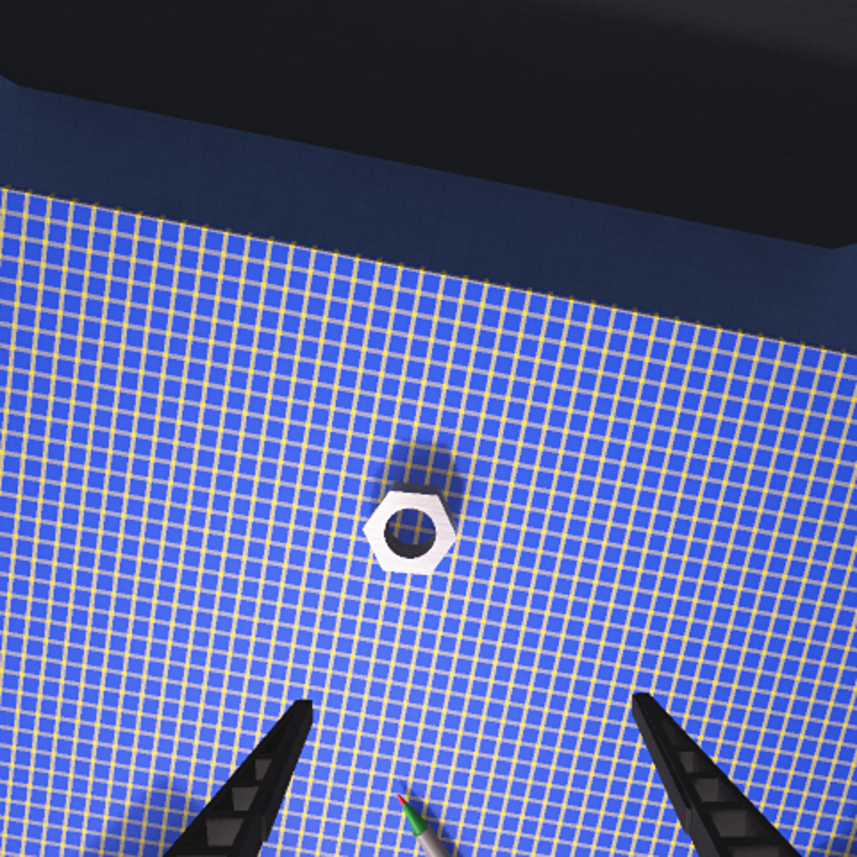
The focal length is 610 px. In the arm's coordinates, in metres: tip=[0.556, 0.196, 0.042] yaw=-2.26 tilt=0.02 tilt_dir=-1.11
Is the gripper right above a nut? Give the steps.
Nut: pixel (404, 552)
Spot straight below the gripper: (465, 538)
Gap right in the image ≈ -0.024 m
Gap up in the image ≈ -0.002 m
Image right, in the arm's axes = (cos(yaw), sin(yaw)) = (cos(-2.26), sin(-2.26)) = (-0.636, -0.772)
Image up, in the arm's axes = (-sin(yaw), cos(yaw)) = (0.772, -0.636)
Move = gap right × image right + gap up × image up = -0.024 × (-0.636, -0.772) + (-0.002) × (0.772, -0.636) = (0.014, 0.020) m
New position = tip + move = (0.556, 0.196) + (0.014, 0.020) = (0.570, 0.216) m
Distance to move = √(0.014² + 0.020²) = 0.024 m
Lined up (within 0.02 m)? 0.024 ≥ 0.02, so no
